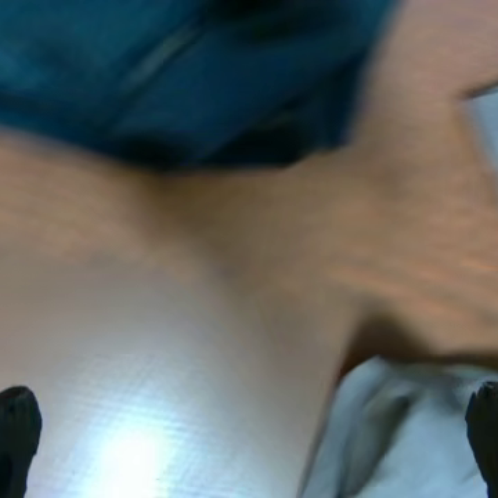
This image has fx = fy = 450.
Q1. How big is the gap between the gripper tips and the cloth at 179,83?
A1. 12.6 cm, roughly.

